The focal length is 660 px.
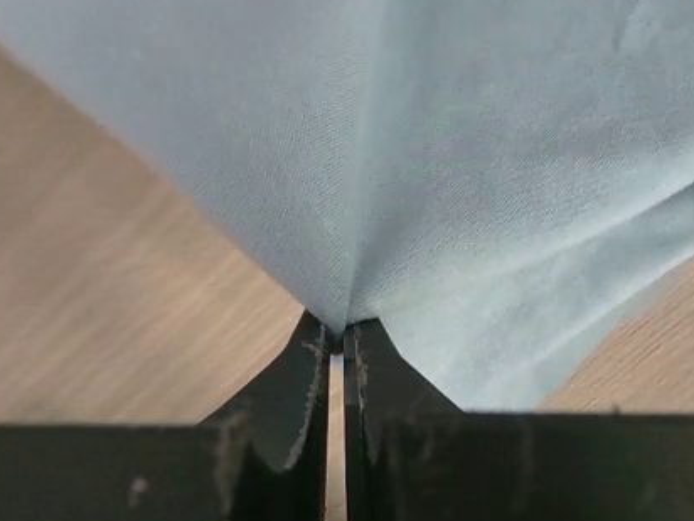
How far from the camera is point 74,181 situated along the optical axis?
310 mm

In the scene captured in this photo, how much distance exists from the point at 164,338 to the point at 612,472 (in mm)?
336

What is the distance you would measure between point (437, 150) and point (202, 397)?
192mm

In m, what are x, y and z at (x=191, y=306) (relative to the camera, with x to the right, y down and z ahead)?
(-0.080, 0.023, 0.342)

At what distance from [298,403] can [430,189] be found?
0.185 m

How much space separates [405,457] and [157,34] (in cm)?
26.5

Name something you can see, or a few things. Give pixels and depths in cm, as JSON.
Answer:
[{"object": "cloth", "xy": [491, 71], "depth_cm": 27.5}]

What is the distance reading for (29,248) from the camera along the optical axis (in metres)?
0.323

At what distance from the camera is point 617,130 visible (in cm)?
27.7

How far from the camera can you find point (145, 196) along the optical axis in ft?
1.037

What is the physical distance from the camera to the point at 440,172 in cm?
26.6

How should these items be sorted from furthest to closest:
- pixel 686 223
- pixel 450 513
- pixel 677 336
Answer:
pixel 677 336, pixel 686 223, pixel 450 513

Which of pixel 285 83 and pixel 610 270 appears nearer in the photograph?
pixel 285 83

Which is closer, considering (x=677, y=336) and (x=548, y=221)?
(x=548, y=221)

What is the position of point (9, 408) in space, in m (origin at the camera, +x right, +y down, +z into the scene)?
(-0.181, 0.079, 0.360)

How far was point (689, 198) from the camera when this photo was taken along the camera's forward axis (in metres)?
0.317

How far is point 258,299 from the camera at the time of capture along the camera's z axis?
0.343m

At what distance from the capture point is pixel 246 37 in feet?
0.869
